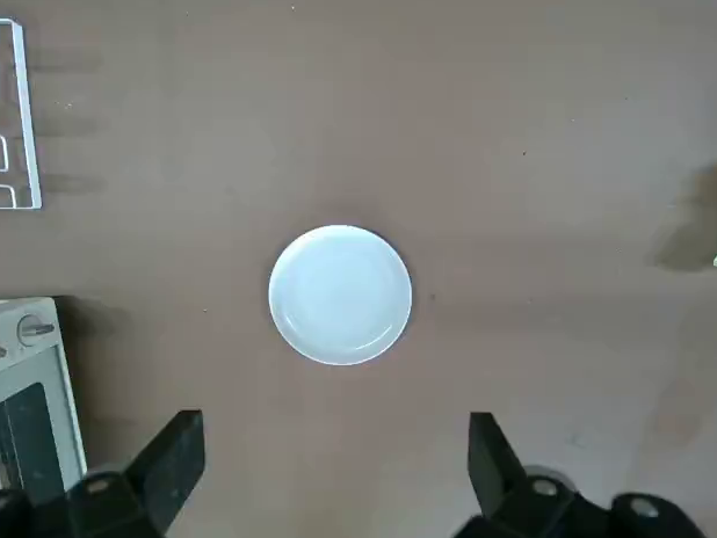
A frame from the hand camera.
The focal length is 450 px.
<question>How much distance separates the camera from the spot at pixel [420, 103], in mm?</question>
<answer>560 millimeters</answer>
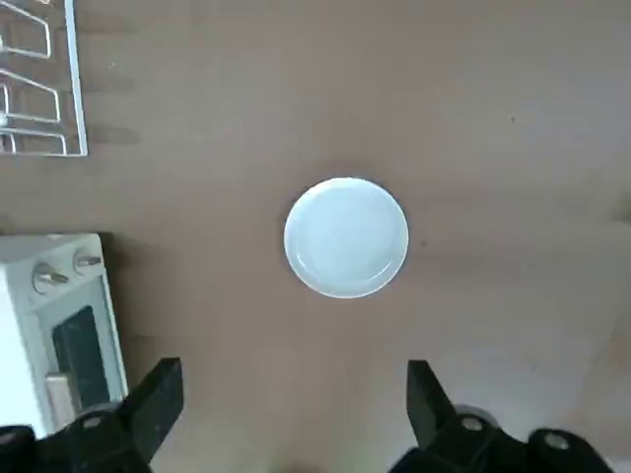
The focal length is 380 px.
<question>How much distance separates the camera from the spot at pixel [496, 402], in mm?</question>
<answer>648 millimeters</answer>
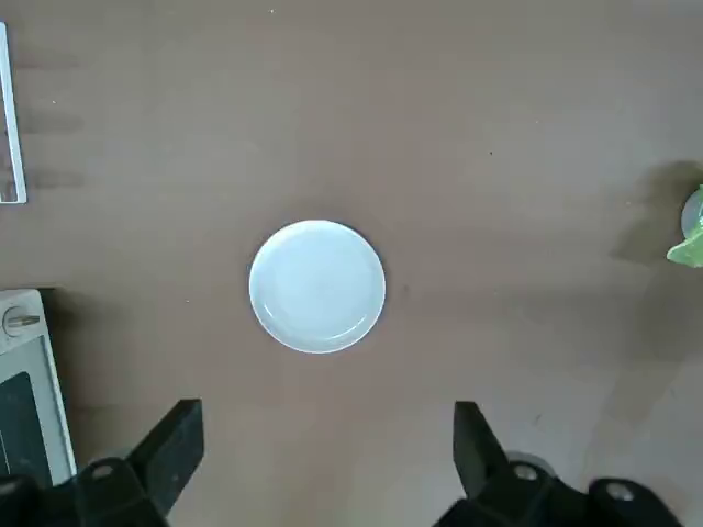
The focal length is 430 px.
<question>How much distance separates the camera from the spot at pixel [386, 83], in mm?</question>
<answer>552 millimeters</answer>
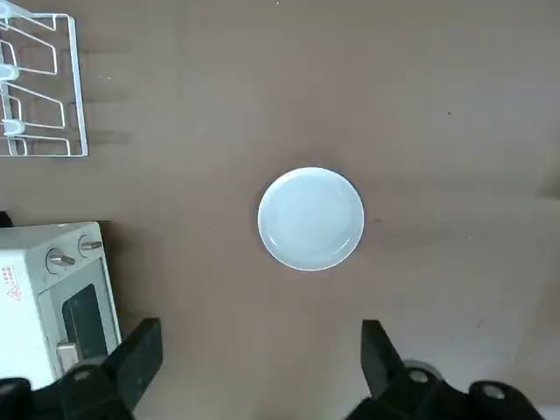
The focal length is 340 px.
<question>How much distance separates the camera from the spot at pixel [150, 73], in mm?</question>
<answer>572 millimeters</answer>
